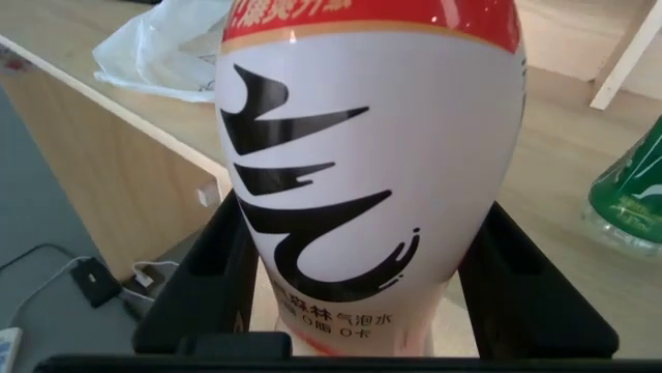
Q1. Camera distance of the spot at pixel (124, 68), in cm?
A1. 40.8cm

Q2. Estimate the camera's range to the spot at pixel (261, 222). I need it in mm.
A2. 80mm

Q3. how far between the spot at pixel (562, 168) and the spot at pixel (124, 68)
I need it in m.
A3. 0.497m

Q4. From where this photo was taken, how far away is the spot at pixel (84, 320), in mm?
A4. 1302mm

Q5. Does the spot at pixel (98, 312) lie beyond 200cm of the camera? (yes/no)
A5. no

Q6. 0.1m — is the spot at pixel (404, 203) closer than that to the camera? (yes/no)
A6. yes

